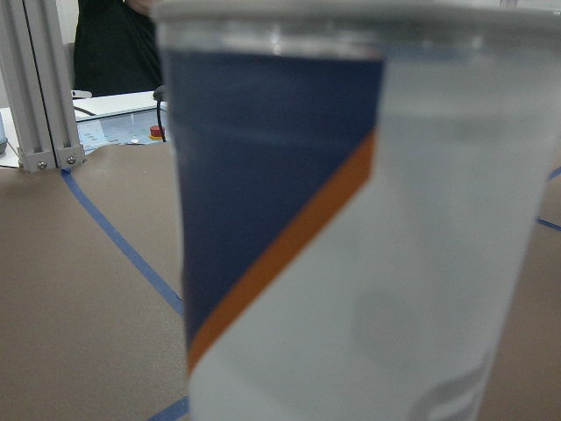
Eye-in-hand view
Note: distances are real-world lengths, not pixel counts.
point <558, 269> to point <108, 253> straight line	41.9 centimetres
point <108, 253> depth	36.1 centimetres
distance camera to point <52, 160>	48.5 centimetres
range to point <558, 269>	38.6 centimetres
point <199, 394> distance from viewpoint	25.2 centimetres
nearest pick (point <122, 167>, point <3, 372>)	point <3, 372>
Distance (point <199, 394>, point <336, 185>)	17.0 centimetres
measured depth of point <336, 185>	16.0 centimetres
